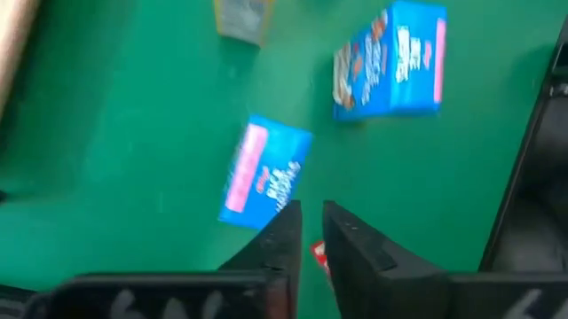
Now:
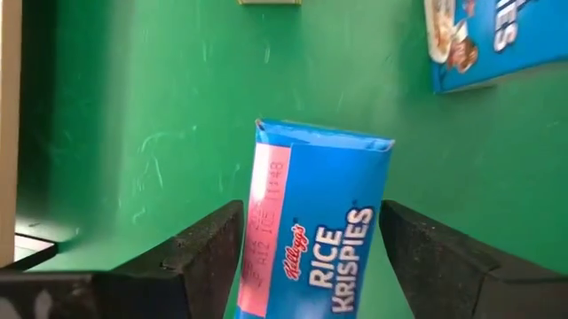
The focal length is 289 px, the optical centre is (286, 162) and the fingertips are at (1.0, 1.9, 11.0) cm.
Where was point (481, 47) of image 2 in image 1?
[356, 101]
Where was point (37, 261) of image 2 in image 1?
out of view
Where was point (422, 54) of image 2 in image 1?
[329, 95]
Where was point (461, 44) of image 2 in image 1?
[348, 97]
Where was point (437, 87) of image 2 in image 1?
[335, 116]
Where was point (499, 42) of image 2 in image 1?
[363, 101]
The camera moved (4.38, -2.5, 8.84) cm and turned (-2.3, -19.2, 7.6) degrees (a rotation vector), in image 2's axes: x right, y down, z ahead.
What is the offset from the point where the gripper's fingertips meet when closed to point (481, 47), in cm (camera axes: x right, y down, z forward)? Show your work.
In image 1: (356, 101)
Lens distortion: small, but the parallax is too slight for a reliable depth
Depth ≈ 12.9 cm
Right of the camera = (x - centre x) × depth / focal length = (481 - 286) × 12.9 / 289 = 8.7 cm
Down from the camera = (y - centre y) × depth / focal length = (47 - 162) × 12.9 / 289 = -5.1 cm
Offset = (right, down, depth) - fingertips = (8.7, -5.1, 12.9) - (1.0, 1.9, 11.0) = (7.7, -7.0, 1.9) cm
Is that point where the fingertips would close? no
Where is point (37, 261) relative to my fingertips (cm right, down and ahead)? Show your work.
In image 1: out of view, so can't triangulate
Depth ≈ 23.3 cm
Right of the camera ≈ -20.4 cm
Down from the camera ≈ 8.2 cm
Offset = (right, down, depth) - fingertips = (-20.4, 8.2, 23.3) - (1.0, 1.9, 11.0) = (-21.4, 6.3, 12.3) cm
Is that point where the fingertips would close? no
